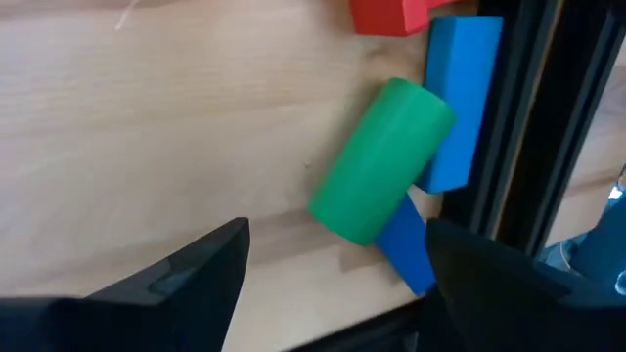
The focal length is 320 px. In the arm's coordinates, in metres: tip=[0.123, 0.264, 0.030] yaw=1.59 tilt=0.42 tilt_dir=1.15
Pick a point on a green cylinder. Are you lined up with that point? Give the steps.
Green cylinder: pixel (380, 160)
Going straight down, the gripper lands at: (317, 195)
Gap right in the image ≈ 0.021 m
Gap up in the image ≈ 0.015 m
Image right, in the arm's axes = (cos(yaw), sin(yaw)) = (cos(1.59), sin(1.59)) = (-0.019, 1.000)
Image up, in the arm's axes = (-sin(yaw), cos(yaw)) = (-1.000, -0.019)
Move = gap right × image right + gap up × image up = 0.021 × (-0.019, 1.000) + 0.015 × (-1.000, -0.019) = (-0.015, 0.021) m
Goal = tip + move = (0.123, 0.264) + (-0.015, 0.021) = (0.108, 0.285) m
Distance to move = √((-0.015)² + 0.021²) = 0.026 m
Lined up (within 0.02 m)? 0.026 ≥ 0.02, so no
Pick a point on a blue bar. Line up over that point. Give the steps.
Blue bar: pixel (460, 99)
Going straight down, the gripper lands at: (317, 195)
Gap right in the image ≈ 0.066 m
Gap up in the image ≈ 0.031 m
Image right, in the arm's axes = (cos(yaw), sin(yaw)) = (cos(1.59), sin(1.59)) = (-0.019, 1.000)
Image up, in the arm's axes = (-sin(yaw), cos(yaw)) = (-1.000, -0.019)
Move = gap right × image right + gap up × image up = 0.066 × (-0.019, 1.000) + 0.031 × (-1.000, -0.019) = (-0.032, 0.065) m
Goal = tip + move = (0.123, 0.264) + (-0.032, 0.065) = (0.091, 0.329) m
Distance to move = √((-0.032)² + 0.065²) = 0.072 m
Lined up to begin with (within 0.02 m)? 0.072 ≥ 0.02, so no
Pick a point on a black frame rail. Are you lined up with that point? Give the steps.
Black frame rail: pixel (531, 128)
Going straight down, the gripper lands at: (317, 195)
Gap right in the image ≈ 0.128 m
Gap up in the image ≈ 0.006 m
Image right, in the arm's axes = (cos(yaw), sin(yaw)) = (cos(1.59), sin(1.59)) = (-0.019, 1.000)
Image up, in the arm's axes = (-sin(yaw), cos(yaw)) = (-1.000, -0.019)
Move = gap right × image right + gap up × image up = 0.128 × (-0.019, 1.000) + 0.006 × (-1.000, -0.019) = (-0.008, 0.128) m
Goal = tip + move = (0.123, 0.264) + (-0.008, 0.128) = (0.115, 0.392) m
Distance to move = √((-0.008)² + 0.128²) = 0.128 m
Lined up (within 0.02 m)? 0.128 ≥ 0.02, so no
